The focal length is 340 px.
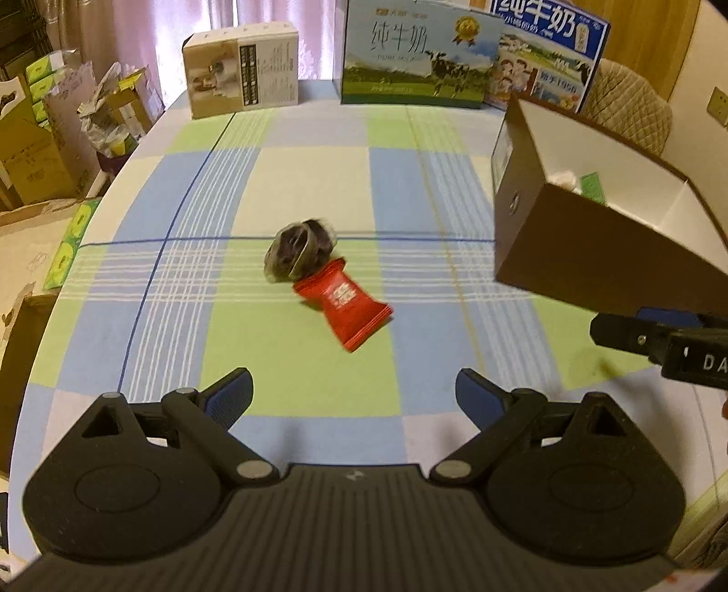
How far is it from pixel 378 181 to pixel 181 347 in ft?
0.928

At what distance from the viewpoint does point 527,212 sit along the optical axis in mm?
246

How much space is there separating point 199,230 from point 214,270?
61 mm

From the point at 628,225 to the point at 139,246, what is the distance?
1.521ft

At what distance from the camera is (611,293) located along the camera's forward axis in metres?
0.268

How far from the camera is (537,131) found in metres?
0.389

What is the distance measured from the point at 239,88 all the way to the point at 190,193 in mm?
227

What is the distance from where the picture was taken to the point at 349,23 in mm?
398

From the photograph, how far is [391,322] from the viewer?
0.909ft

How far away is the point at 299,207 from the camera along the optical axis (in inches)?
13.92

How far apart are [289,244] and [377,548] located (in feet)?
0.819

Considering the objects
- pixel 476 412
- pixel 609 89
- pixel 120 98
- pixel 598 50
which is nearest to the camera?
pixel 476 412

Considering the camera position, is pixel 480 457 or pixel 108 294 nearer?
pixel 480 457

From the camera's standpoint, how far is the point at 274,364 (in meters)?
0.247

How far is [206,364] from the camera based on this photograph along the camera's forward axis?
0.791 ft

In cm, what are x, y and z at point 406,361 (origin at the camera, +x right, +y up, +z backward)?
(4.0, -5.5, -25.6)

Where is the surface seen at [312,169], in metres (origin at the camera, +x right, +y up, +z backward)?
(-0.052, 0.148, -0.397)

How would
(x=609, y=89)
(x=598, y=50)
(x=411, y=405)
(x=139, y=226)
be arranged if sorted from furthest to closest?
(x=609, y=89) > (x=598, y=50) > (x=139, y=226) > (x=411, y=405)

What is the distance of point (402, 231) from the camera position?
1.122 feet

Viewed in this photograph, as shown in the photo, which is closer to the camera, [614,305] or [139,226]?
[614,305]

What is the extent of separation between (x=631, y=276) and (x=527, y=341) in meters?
0.126

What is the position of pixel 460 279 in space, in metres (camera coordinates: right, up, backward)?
(0.099, 0.009, -0.310)

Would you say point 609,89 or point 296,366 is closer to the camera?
point 296,366
